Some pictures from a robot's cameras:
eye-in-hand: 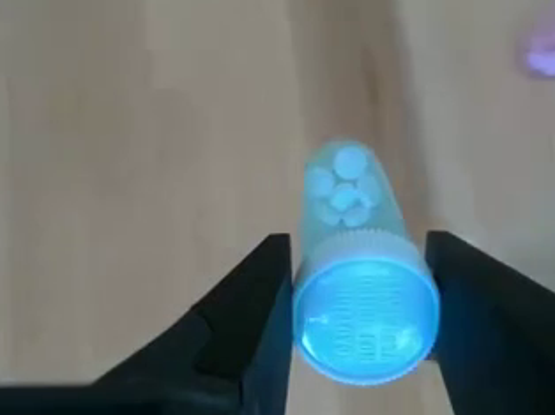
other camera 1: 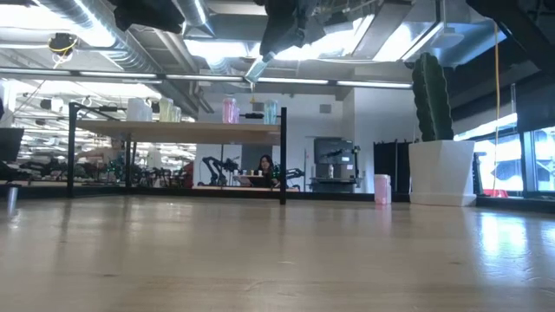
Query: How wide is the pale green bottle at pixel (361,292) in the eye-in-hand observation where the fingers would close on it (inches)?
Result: Close to 0.8 inches.
